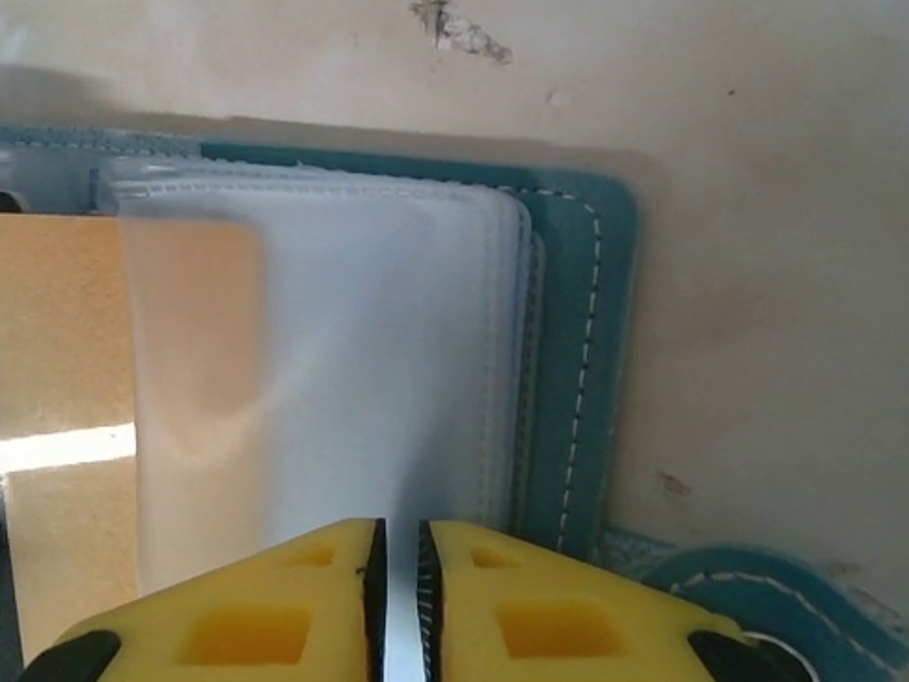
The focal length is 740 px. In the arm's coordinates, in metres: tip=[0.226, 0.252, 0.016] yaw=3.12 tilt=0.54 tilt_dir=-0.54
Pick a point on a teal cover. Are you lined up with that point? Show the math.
Teal cover: pixel (578, 345)
Going straight down, the gripper lands at: (413, 548)
Gap right in the image: about 0.018 m
Gap up in the image: about 0.028 m
Image right, in the arm's axes = (cos(yaw), sin(yaw)) = (cos(3.12), sin(3.12)) = (-1.000, 0.022)
Image up, in the arm's axes = (-sin(yaw), cos(yaw)) = (-0.022, -1.000)
Move = gap right * image right + gap up * image up = 0.018 * (-1.000, 0.022) + 0.028 * (-0.022, -1.000) = (-0.019, -0.028) m
Goal = tip + move = (0.226, 0.252) + (-0.019, -0.028) = (0.207, 0.224) m
Length of the move = sqrt((-0.019)^2 + (-0.028)^2) = 0.034 m
Lined up (within 0.02 m)? 0.034 >= 0.02, so no
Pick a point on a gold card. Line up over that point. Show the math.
Gold card: pixel (49, 364)
Going straight down, the gripper lands at: (413, 548)
Gap right in the image: about -0.048 m
Gap up in the image: about 0.022 m
Image right, in the arm's axes = (cos(yaw), sin(yaw)) = (cos(3.12), sin(3.12)) = (-1.000, 0.022)
Image up, in the arm's axes = (-sin(yaw), cos(yaw)) = (-0.022, -1.000)
Move = gap right * image right + gap up * image up = -0.048 * (-1.000, 0.022) + 0.022 * (-0.022, -1.000) = (0.048, -0.023) m
Goal = tip + move = (0.226, 0.252) + (0.048, -0.023) = (0.274, 0.229) m
Length of the move = sqrt(0.048^2 + (-0.023)^2) = 0.053 m
Already lined up (within 0.02 m)? 0.053 >= 0.02, so no
